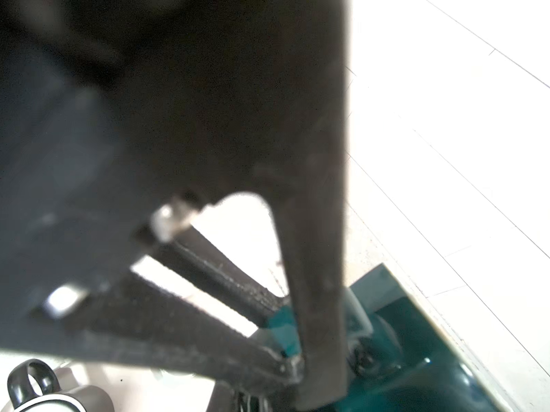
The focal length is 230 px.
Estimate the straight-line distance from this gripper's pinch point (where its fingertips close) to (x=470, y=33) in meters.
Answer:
0.499

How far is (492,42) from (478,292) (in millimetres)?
389

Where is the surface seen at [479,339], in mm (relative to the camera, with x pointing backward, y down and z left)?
(-497, 252, -408)

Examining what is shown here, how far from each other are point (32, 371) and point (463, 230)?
657 millimetres

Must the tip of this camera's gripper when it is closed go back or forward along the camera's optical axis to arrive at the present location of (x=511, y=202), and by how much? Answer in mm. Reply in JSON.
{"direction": "forward", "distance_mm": 315}

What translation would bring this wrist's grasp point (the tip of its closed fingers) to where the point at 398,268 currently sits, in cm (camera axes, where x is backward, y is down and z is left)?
(-46.6, 8.0, -29.0)

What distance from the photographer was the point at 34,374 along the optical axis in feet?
0.654

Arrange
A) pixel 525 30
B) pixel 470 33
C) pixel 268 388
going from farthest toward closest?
pixel 470 33 → pixel 525 30 → pixel 268 388

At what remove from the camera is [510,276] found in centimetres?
43.4

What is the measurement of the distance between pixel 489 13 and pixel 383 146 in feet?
0.687

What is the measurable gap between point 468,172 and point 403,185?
0.337 feet

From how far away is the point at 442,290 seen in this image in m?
0.522

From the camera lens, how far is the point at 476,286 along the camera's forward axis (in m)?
0.475

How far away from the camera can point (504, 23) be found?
1.175ft

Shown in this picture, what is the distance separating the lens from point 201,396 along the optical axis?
11.52 inches

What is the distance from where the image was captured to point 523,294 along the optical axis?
16.89 inches

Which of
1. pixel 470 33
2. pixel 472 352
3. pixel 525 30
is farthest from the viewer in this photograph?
pixel 472 352

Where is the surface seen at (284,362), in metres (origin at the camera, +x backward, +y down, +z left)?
(-0.064, 0.041, -0.003)

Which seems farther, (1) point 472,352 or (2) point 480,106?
(1) point 472,352

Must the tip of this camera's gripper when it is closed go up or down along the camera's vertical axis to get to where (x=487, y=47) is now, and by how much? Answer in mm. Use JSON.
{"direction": "up", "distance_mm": 261}

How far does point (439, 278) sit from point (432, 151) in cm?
25.0

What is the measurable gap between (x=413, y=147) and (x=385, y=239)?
206mm

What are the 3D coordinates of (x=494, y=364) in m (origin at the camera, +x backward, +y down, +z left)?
(-0.491, 0.295, -0.433)

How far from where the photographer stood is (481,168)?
0.419 metres

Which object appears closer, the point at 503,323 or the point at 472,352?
the point at 503,323

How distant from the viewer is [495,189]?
41.4 cm
